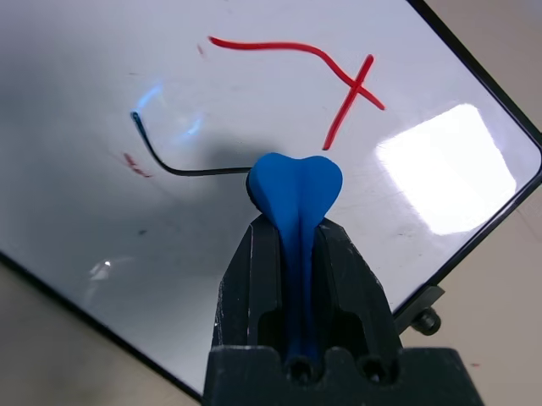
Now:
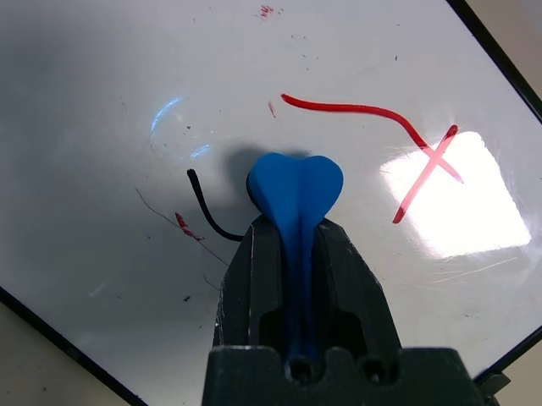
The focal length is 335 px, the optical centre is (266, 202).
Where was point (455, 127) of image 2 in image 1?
[370, 56]
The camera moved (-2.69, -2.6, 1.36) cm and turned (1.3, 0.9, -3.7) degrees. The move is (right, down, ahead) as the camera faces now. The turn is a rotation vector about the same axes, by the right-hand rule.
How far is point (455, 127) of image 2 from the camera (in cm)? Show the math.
Same point in image 1: (370, 56)
Lens distortion: small
With the camera's turn undone = (370, 56) rotated by (-1.3, -0.9, 3.7) degrees = (372, 72)
Disparity in x = 372 - 455 = -83 px
Pixels from centre = 372 - 266 = 106 px
Depth = (focal length × move right - pixels from centre × move ahead) / disparity = (335 × (-2.69) - 106 × 1.36) / (-83) = (-901.15 - 144.16) / (-83) = -1045.31 / (-83) = 12.6 cm
